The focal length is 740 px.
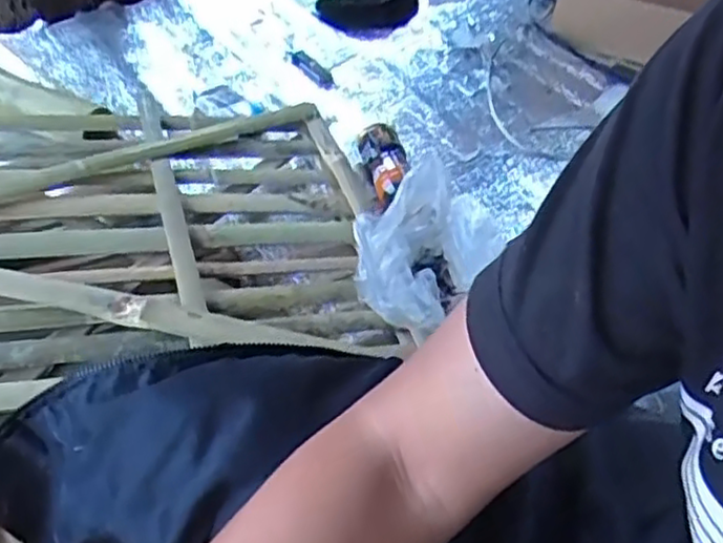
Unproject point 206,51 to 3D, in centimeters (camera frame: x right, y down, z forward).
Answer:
(-22.2, -31.4, 106.8)

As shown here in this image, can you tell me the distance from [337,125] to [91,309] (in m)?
0.481

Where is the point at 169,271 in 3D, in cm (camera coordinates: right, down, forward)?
(-18.2, 0.0, 70.7)

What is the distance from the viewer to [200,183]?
0.817m

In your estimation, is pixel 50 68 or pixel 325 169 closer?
pixel 325 169

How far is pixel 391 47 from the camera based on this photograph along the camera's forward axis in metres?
1.152

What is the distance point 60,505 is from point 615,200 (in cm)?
41.7

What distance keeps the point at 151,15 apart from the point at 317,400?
86.8 centimetres

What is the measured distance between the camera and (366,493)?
1.115ft

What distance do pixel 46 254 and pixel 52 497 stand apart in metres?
0.250

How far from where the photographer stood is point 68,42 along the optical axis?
103.9 cm

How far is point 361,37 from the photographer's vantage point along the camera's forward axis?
3.767 ft

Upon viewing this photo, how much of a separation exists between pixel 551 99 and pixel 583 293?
864 millimetres

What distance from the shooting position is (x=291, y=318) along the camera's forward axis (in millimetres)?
711

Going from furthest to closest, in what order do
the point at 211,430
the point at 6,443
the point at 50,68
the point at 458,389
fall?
the point at 50,68
the point at 6,443
the point at 211,430
the point at 458,389

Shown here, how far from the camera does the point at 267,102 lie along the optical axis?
0.986 metres

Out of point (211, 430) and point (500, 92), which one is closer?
point (211, 430)

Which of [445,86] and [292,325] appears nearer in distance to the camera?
[292,325]

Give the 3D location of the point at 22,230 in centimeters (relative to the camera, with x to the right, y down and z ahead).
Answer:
(-31.5, -3.8, 69.5)

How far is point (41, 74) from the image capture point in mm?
989

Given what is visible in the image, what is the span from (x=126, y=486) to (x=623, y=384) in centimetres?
31.7

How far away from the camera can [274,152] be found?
88.6cm

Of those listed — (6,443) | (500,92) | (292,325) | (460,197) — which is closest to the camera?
(6,443)
